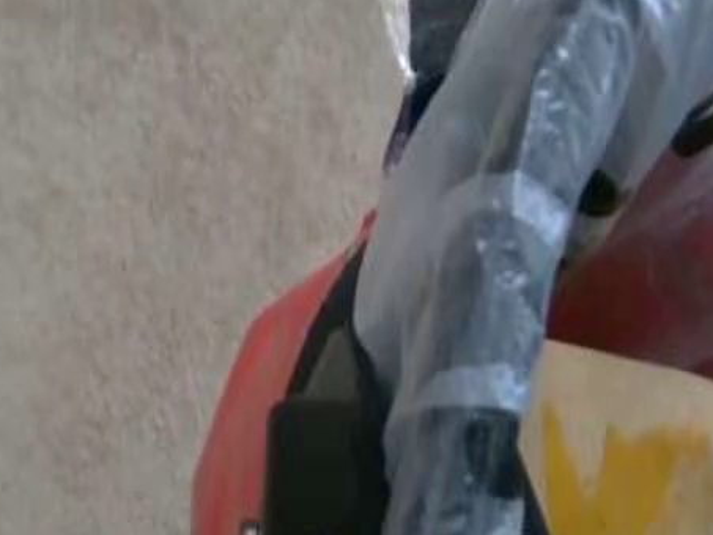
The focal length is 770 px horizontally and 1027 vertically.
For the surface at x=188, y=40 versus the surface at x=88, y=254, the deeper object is the surface at x=188, y=40.
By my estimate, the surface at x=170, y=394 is 20.5 inches from the camera.
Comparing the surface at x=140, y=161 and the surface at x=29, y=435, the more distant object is the surface at x=140, y=161.
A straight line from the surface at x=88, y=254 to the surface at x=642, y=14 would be 18.4 inches long.
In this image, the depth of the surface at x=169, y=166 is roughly 23.0 inches.
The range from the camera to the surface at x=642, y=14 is 4.5 inches.
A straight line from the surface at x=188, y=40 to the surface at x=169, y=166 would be 3.8 inches long.
